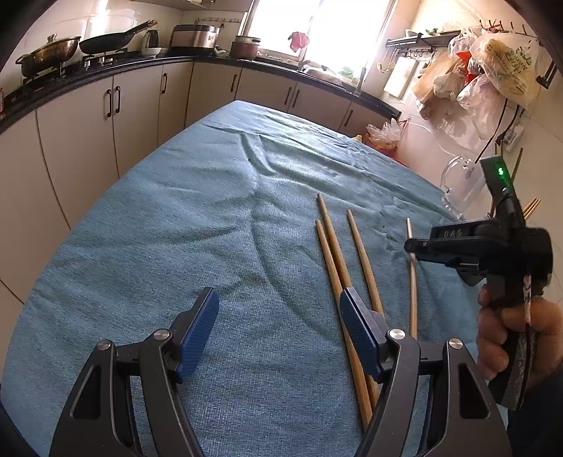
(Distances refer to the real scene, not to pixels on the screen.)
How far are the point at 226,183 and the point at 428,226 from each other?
1.089 ft

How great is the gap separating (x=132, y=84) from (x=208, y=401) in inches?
45.08

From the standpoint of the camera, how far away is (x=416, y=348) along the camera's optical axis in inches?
2.46

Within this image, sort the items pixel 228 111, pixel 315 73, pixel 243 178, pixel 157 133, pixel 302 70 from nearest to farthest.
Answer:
1. pixel 243 178
2. pixel 228 111
3. pixel 157 133
4. pixel 315 73
5. pixel 302 70

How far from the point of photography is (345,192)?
0.922ft

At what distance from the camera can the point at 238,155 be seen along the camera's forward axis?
0.867 ft

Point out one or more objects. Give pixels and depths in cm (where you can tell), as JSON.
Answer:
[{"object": "plastic bag", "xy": [503, 67]}, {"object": "wrinkled blue cloth", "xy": [176, 211], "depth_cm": 17.0}]

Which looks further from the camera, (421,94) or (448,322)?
(421,94)

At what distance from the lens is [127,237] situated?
5.35 inches

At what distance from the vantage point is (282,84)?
1136mm

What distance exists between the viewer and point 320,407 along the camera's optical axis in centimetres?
10.0

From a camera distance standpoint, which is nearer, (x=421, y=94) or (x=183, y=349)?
(x=183, y=349)

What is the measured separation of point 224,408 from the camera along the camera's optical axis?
0.285 ft

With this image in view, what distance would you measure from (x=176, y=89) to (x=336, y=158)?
4.172 ft

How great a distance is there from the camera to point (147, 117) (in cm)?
89.3

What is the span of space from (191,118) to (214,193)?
59.79 inches

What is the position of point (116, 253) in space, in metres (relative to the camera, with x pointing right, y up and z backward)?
(-0.118, -0.014, -0.124)

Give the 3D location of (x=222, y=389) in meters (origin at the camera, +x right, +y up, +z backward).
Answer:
(-0.032, -0.086, -0.094)
